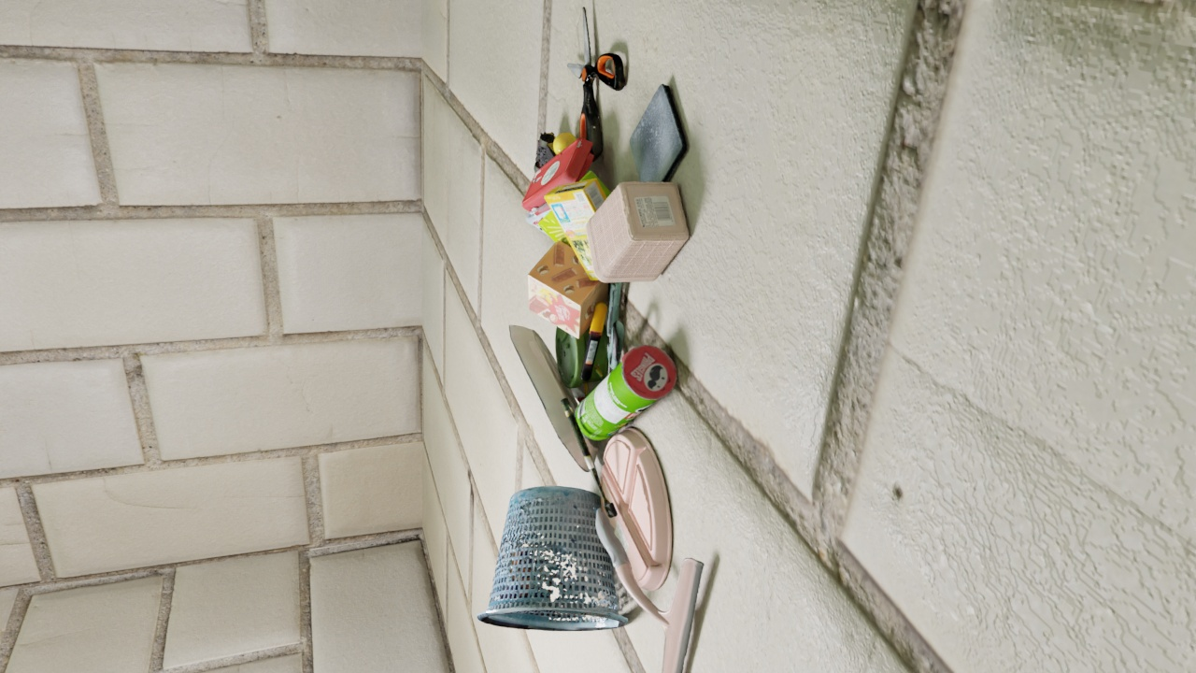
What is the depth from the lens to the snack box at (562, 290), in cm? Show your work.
Edge pixels: (529, 270), (593, 311)
Physical size across the line of sight ~ 11.1 cm
Size in pixels = sqrt((593 - 529)**2 + (311 - 270)**2) = 76 px
Focal length ~ 860 px
Distance = focal length * physical size / size in pixels = 860 * 11.1 / 76 = 125.6 cm
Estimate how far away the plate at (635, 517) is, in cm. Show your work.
Edge pixels: (615, 435), (665, 580)
Physical size across the line of sight ~ 21.8 cm
Size in pixels = sqrt((665 - 615)**2 + (580 - 435)**2) = 153 px
Distance = focal length * physical size / size in pixels = 860 * 21.8 / 153 = 122.5 cm
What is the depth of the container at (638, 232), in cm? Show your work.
Edge pixels: (587, 232), (690, 232)
Physical size across the line of sight ~ 12.6 cm
Size in pixels = 690 - 587 = 103 px
Distance = focal length * physical size / size in pixels = 860 * 12.6 / 103 = 105.2 cm
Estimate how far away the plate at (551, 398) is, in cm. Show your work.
Edge pixels: (520, 326), (592, 469)
Physical size across the line of sight ~ 25.6 cm
Size in pixels = sqrt((592 - 520)**2 + (469 - 326)**2) = 160 px
Distance = focal length * physical size / size in pixels = 860 * 25.6 / 160 = 137.6 cm
